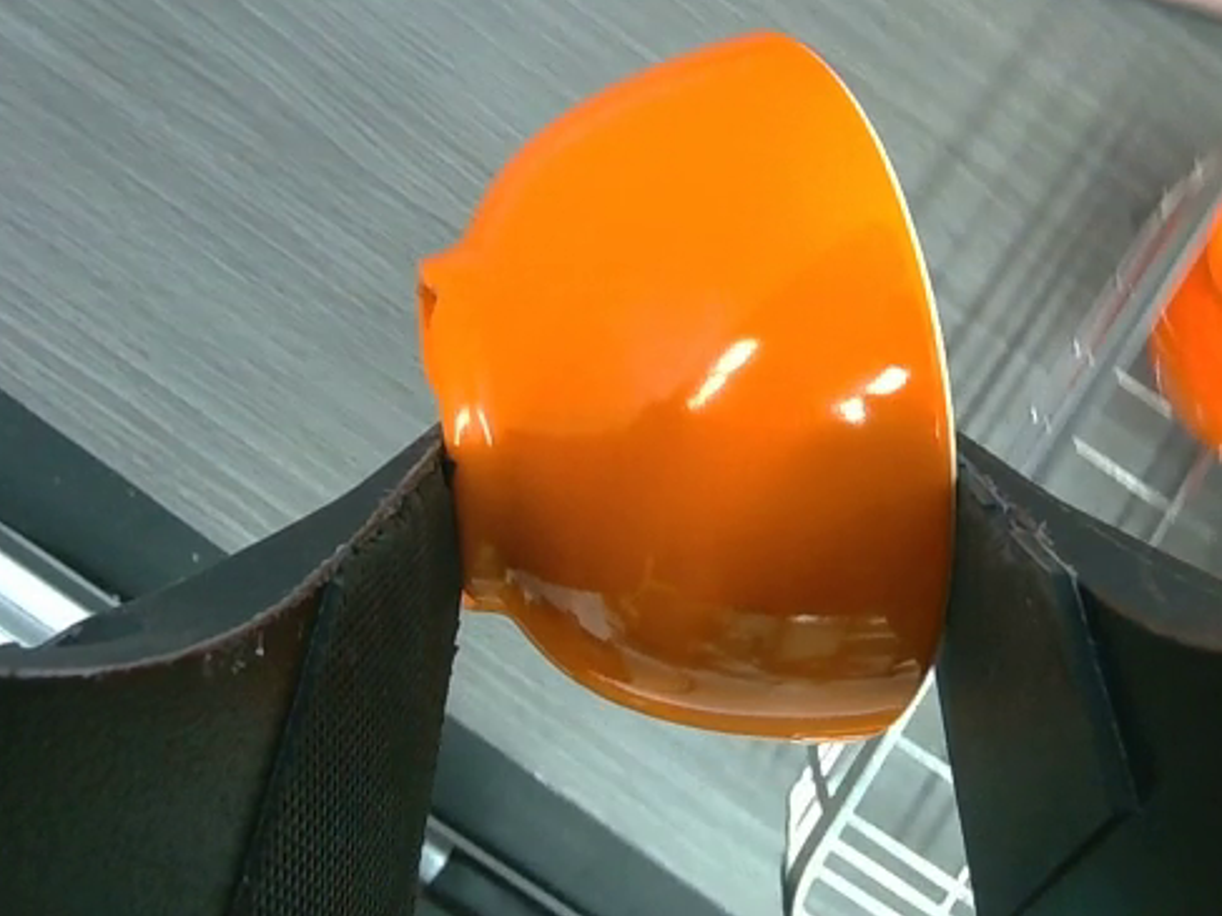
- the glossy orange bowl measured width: 6.5 cm
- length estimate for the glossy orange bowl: 9.4 cm
